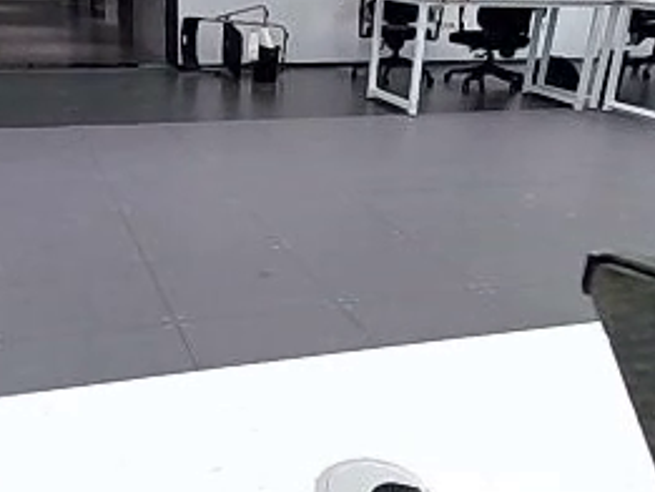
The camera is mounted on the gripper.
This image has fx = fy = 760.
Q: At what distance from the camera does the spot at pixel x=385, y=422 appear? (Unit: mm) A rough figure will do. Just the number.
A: 476
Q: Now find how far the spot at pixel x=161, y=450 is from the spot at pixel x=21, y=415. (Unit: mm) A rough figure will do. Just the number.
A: 95
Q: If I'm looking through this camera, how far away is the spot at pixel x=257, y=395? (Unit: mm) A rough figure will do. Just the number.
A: 496
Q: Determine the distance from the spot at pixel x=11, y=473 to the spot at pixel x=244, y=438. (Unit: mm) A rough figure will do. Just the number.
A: 131
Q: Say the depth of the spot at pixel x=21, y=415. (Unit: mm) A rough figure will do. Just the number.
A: 449
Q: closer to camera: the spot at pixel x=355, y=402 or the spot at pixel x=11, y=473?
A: spot at pixel x=11, y=473
